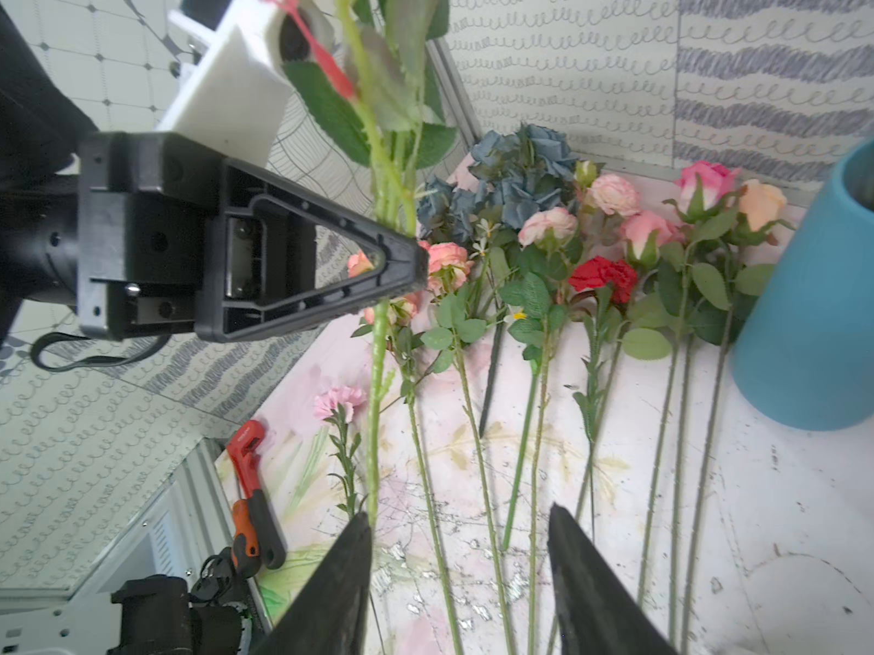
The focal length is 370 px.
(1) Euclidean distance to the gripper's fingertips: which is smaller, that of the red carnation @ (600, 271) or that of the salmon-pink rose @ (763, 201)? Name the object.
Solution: red carnation
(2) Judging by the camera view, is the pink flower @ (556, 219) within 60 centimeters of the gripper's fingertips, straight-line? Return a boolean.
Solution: true
